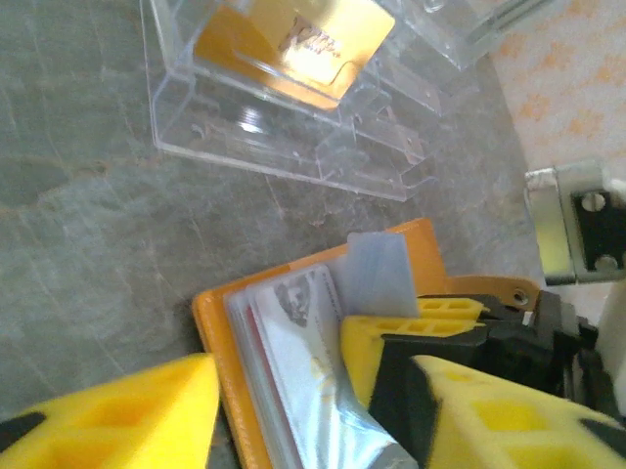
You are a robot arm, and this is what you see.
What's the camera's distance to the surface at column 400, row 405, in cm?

15.0 cm.

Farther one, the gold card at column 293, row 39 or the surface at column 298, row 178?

The surface at column 298, row 178.

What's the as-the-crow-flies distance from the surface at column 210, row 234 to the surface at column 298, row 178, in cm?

7.0 cm.

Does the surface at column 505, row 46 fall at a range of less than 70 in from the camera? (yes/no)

Yes.

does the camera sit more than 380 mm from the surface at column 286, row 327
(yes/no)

No.

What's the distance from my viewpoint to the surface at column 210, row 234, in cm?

16.2 cm.

